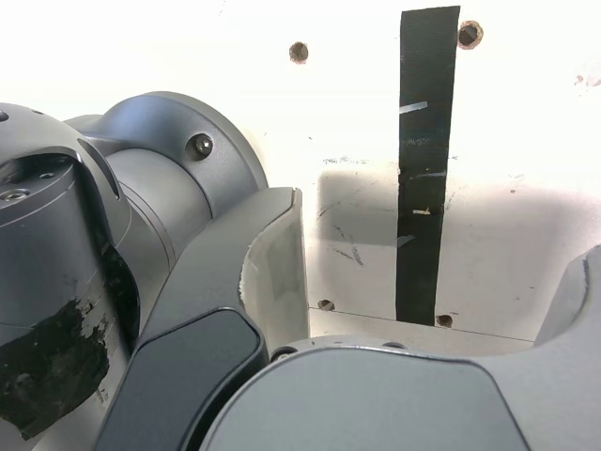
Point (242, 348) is 4.7 inches above the table.
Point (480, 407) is 4.8 inches above the table.
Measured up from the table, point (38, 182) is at 3.9 inches.
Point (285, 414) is 5.1 inches above the table.
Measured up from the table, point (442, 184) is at 0.0 inches.
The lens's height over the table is 6.3 inches.
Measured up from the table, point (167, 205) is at 1.8 inches.
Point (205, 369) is 4.9 inches above the table.
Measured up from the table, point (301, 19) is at 0.0 inches.
